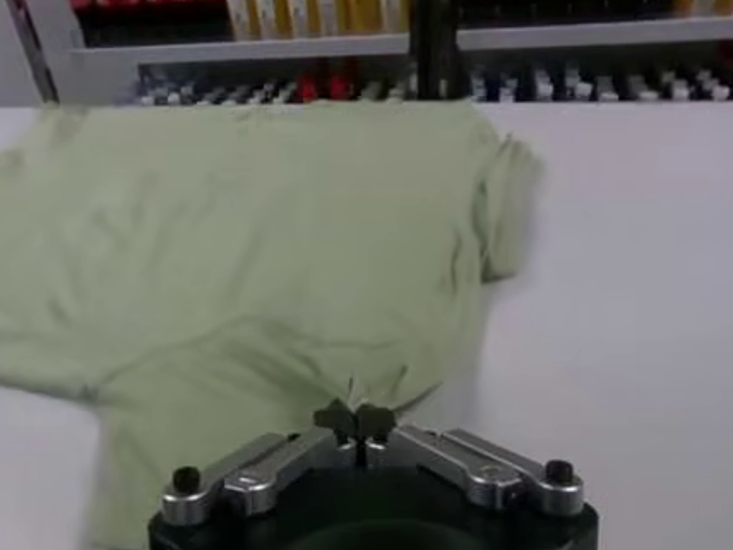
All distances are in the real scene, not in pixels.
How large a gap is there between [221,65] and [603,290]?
60.46 inches

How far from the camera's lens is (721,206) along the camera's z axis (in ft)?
1.418

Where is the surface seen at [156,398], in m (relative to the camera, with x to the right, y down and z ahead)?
(-0.113, 0.066, 0.299)

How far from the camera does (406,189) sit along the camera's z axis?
0.479 metres

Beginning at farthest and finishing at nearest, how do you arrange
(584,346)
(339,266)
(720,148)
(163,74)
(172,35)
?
(163,74) → (172,35) → (720,148) → (339,266) → (584,346)

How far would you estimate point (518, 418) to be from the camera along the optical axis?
11.00 inches

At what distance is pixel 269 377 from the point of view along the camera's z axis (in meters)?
0.309

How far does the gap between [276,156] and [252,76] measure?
3.939 ft

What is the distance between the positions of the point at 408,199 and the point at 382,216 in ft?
0.105

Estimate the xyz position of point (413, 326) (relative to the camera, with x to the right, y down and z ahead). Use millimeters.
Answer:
(27, 31, 338)

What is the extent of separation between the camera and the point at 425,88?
125.7 centimetres

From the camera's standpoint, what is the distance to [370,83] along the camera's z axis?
152.6cm

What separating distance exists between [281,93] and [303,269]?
1.218m

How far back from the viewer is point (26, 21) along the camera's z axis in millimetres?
1344

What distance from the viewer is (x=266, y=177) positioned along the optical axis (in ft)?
1.708

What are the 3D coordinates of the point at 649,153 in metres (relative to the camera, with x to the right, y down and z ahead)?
(0.249, -0.107, 0.514)

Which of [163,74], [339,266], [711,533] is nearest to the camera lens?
[711,533]

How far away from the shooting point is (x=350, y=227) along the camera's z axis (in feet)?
1.428

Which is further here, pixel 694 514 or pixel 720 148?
pixel 720 148

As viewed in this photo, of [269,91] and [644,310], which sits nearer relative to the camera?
[644,310]

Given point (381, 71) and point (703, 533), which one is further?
point (381, 71)

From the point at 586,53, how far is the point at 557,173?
1127 mm

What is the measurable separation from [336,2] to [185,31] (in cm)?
39.5
